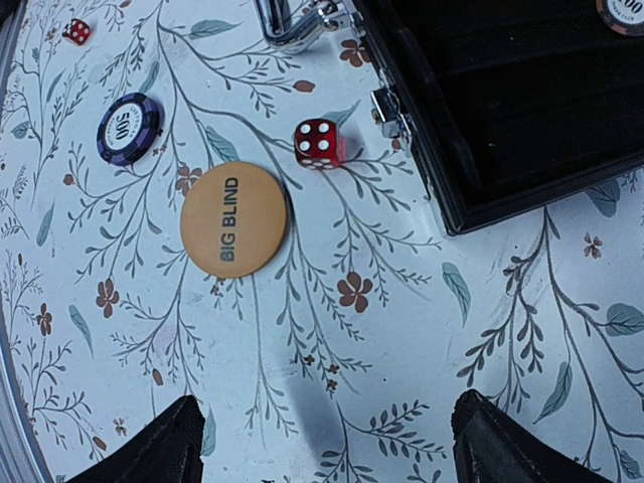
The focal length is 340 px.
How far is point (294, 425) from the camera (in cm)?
12.6
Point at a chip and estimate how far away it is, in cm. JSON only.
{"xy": [128, 130], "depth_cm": 14.9}
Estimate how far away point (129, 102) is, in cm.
15.1
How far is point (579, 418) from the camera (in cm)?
10.4
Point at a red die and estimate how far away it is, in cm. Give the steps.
Position in the image: (316, 135)
Edges: (295, 144), (338, 144)
Span in pixels = 338 − 295 = 43 px
True span ≈ 1.6 cm
Depth = focal length × true span / span in pixels = 340 × 1.6 / 43 = 12.7 cm
